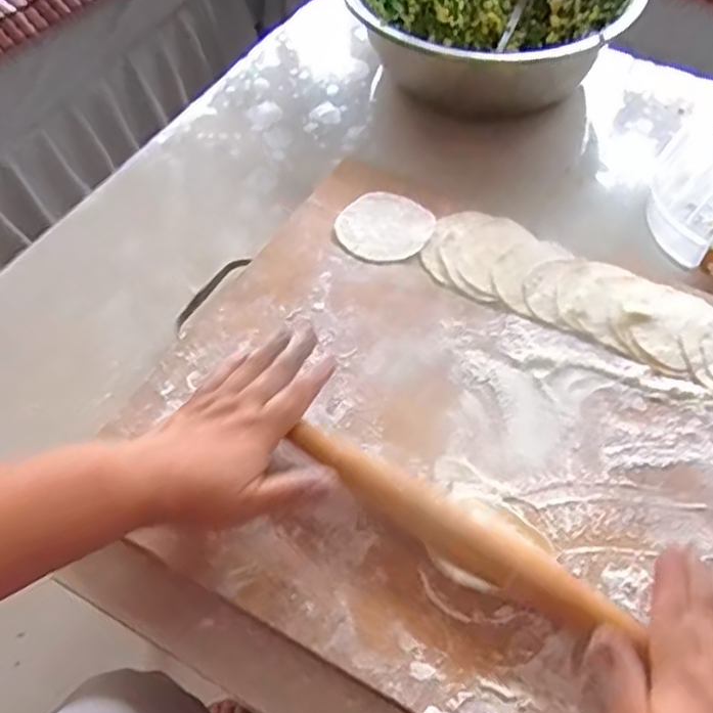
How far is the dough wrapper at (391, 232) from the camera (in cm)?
55.0
